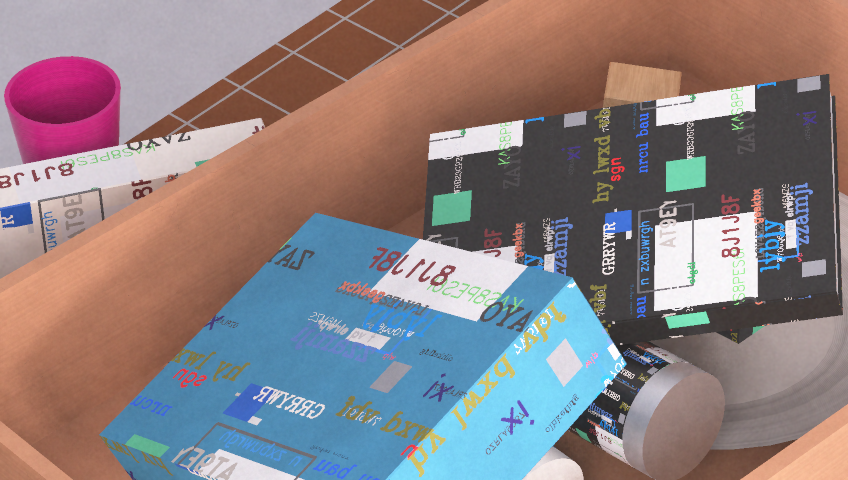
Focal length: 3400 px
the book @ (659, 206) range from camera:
187cm
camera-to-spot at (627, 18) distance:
213cm
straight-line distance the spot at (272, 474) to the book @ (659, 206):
33cm
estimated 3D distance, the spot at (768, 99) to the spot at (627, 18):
25cm
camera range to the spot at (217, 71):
321cm
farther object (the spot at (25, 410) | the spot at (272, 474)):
The spot at (25, 410)
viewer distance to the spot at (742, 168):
187cm
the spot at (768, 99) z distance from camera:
190cm
